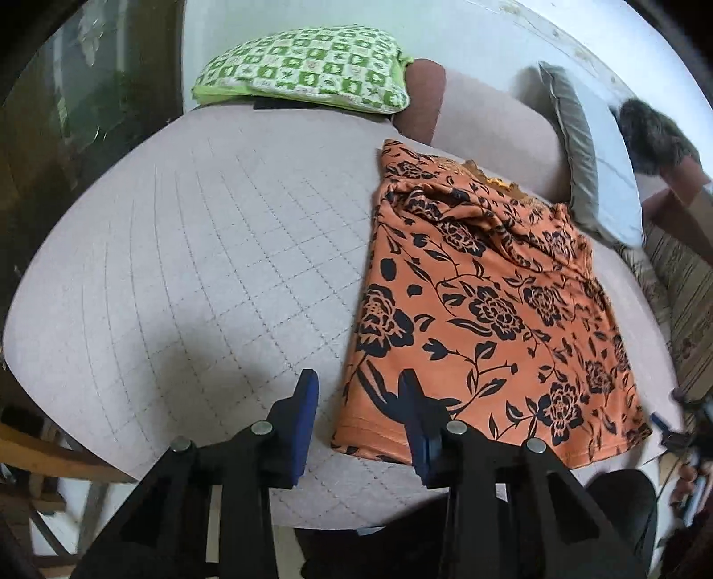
### I'm trying to figure out if the surface at [484, 456] or the surface at [165, 282] is closer to the camera. Which?
the surface at [484, 456]

### Nearer to camera: the surface at [444, 385], or the surface at [323, 254]?
the surface at [444, 385]

### How far from the camera would you say the surface at [270, 475] is?
6.3 centimeters

### Range to the surface at [352, 116]?
52.3 centimeters

### At what distance from the camera does the surface at [404, 513] appear?
15.2 centimeters

### How far is it from the surface at [165, 282] over to the surface at [404, 513]?
28.7 centimeters

